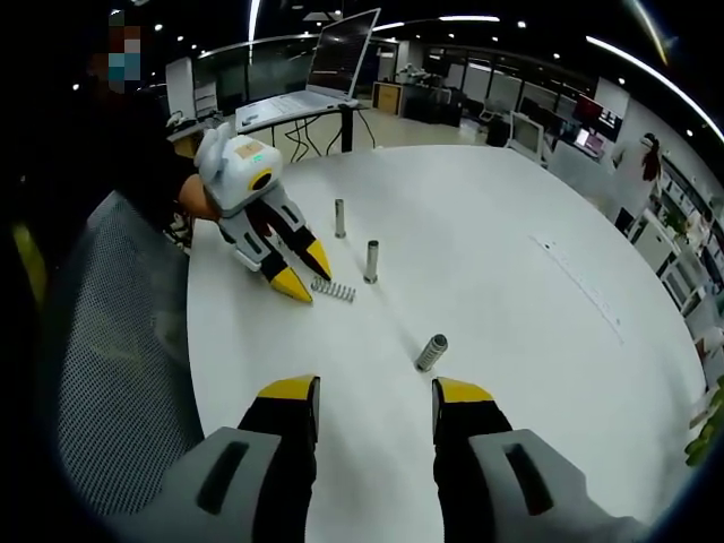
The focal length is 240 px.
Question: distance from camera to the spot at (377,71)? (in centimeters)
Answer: approx. 428.9 cm

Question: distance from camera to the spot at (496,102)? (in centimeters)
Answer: approx. 374.2 cm

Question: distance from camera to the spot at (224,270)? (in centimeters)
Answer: approx. 28.8 cm

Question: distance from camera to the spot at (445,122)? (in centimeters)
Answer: approx. 424.5 cm

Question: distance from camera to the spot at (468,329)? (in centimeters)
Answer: approx. 25.2 cm

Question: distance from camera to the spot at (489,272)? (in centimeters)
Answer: approx. 31.5 cm

